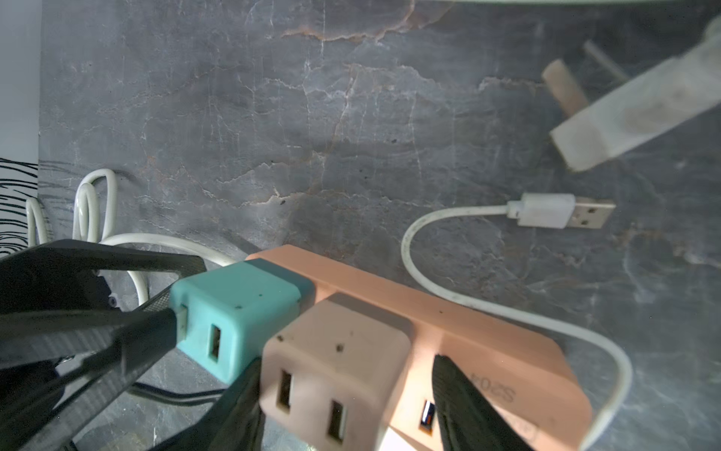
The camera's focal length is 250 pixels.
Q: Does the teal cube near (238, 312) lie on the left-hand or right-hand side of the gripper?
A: left
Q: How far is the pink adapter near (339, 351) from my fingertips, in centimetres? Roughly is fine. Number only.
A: 2
